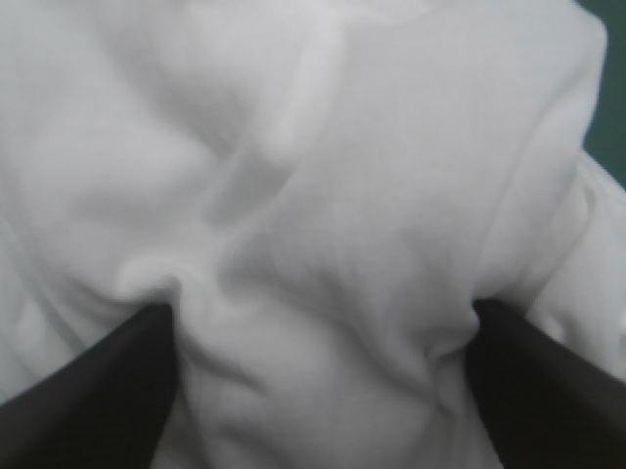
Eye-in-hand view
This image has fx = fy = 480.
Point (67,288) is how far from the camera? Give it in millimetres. Roughly 116 mm
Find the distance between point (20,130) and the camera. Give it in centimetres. Roughly 11.5 cm
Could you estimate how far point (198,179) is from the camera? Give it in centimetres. Roughly 11.5 cm
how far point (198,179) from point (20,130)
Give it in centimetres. Roughly 4.3 cm
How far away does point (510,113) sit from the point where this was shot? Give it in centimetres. Roughly 10.2 cm
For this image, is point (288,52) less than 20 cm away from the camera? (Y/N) Y
